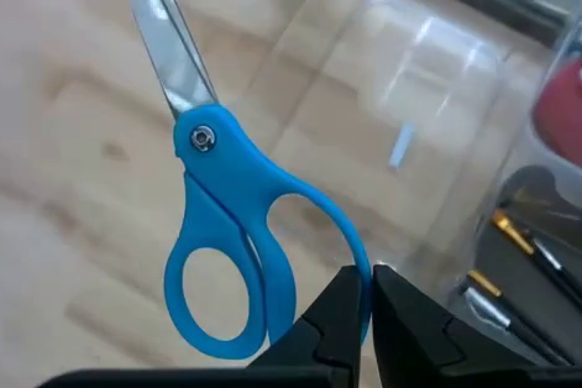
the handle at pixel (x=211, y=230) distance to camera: 5 in
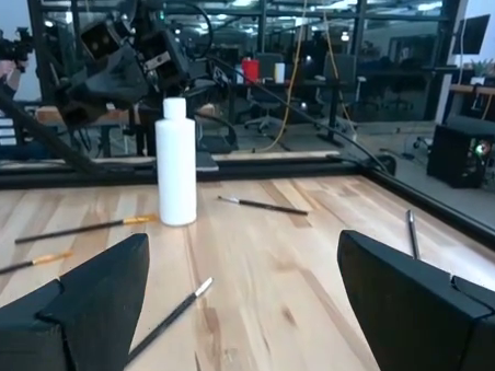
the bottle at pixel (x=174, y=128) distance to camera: 17 in
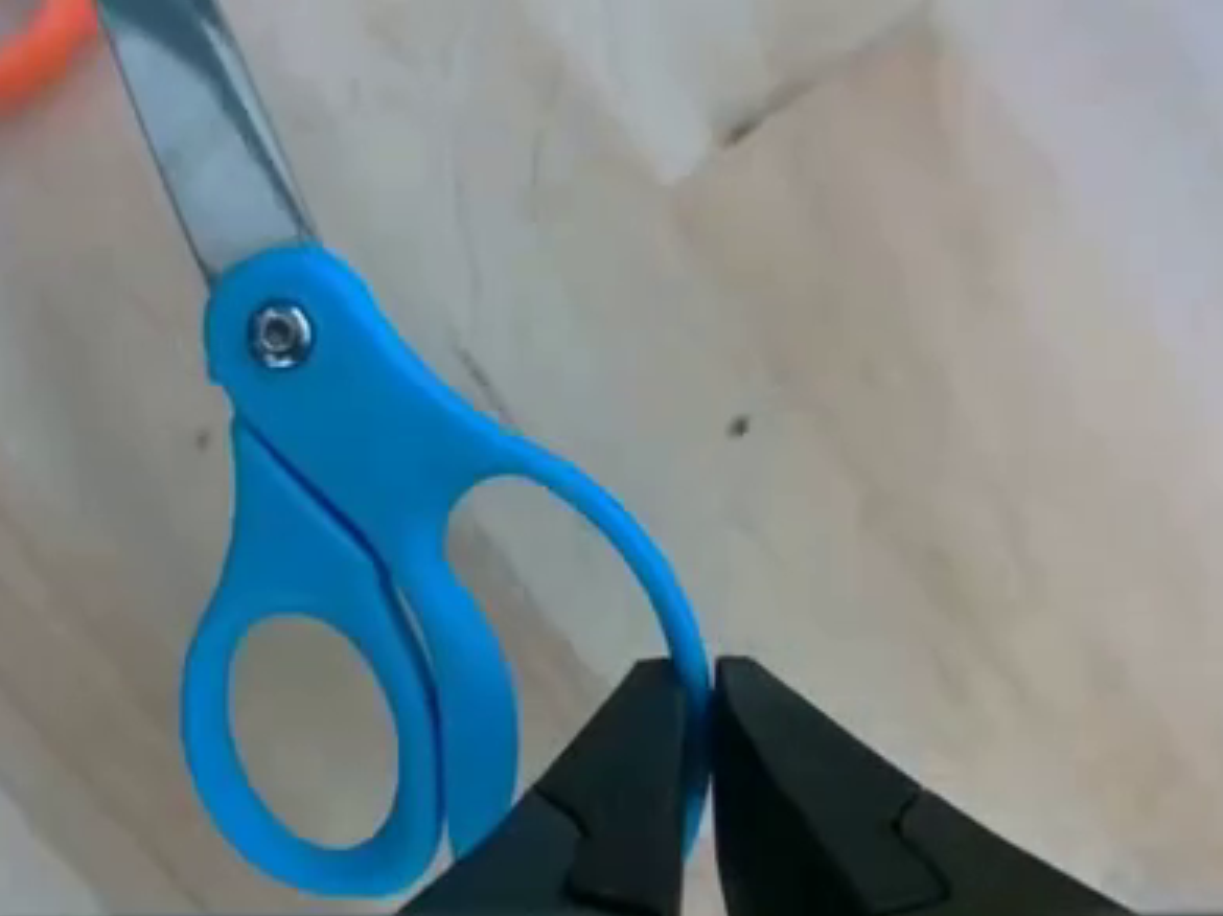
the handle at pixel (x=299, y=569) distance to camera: 4 in
